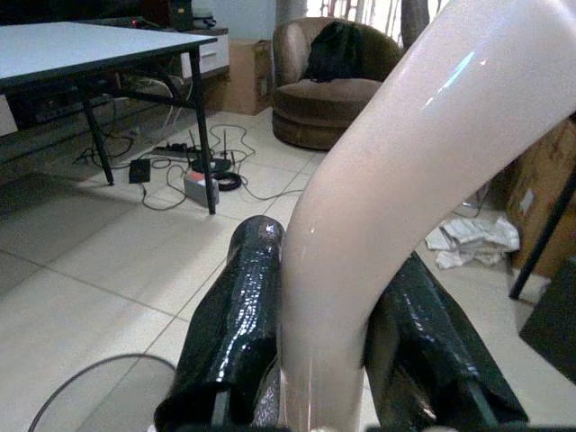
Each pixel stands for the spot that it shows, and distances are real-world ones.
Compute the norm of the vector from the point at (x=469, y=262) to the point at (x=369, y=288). 53.0in.
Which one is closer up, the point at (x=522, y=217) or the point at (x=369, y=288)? The point at (x=369, y=288).
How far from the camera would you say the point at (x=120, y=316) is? 39.7in.
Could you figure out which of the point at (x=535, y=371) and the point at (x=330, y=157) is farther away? The point at (x=535, y=371).
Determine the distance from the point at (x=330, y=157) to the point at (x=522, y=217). 57.2in.
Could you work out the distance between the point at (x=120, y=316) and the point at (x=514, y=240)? 48.7in.
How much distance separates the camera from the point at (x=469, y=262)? 49.4in.
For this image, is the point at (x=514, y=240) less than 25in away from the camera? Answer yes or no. No.
